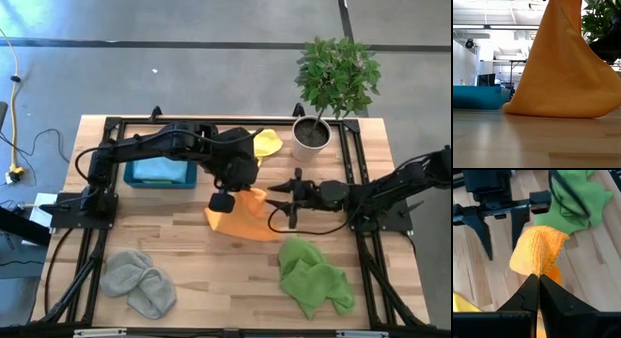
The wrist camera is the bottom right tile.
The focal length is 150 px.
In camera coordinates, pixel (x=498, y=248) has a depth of 413 millimetres.
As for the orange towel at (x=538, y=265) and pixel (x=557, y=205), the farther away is pixel (x=557, y=205).
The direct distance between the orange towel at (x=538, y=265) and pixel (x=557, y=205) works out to 350 millimetres.
